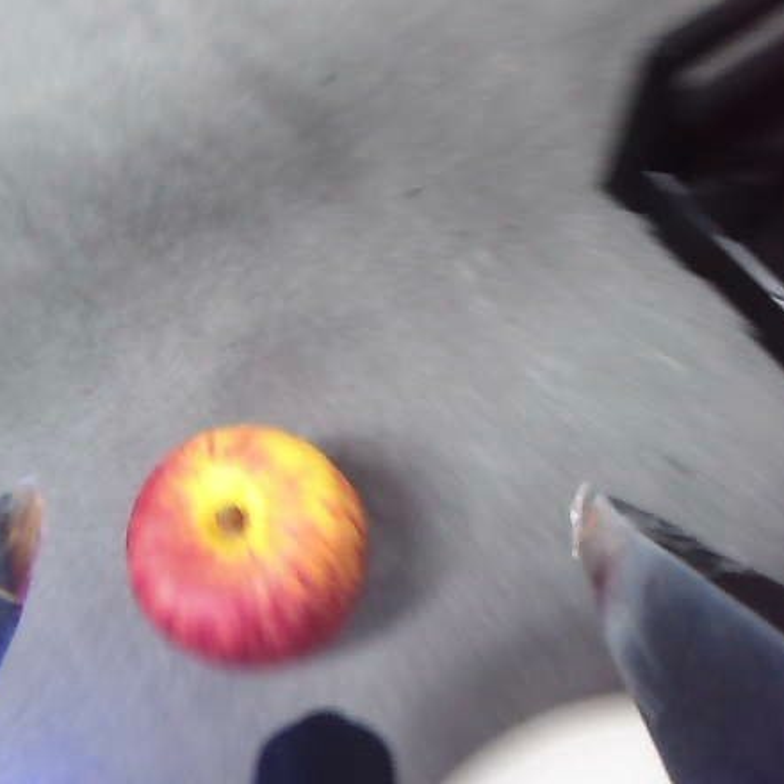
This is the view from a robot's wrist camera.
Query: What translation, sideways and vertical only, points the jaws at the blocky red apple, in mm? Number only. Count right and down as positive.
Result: -18, +57
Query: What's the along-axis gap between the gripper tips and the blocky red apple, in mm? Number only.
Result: 73
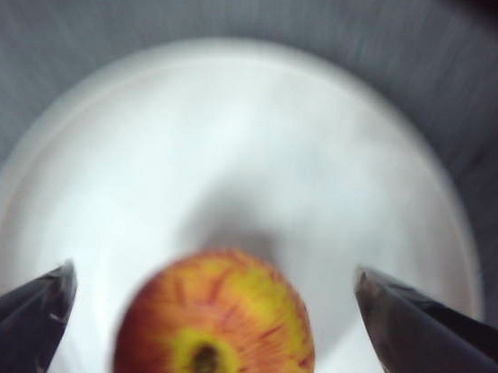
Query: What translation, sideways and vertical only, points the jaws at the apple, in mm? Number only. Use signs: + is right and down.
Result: -1, +7
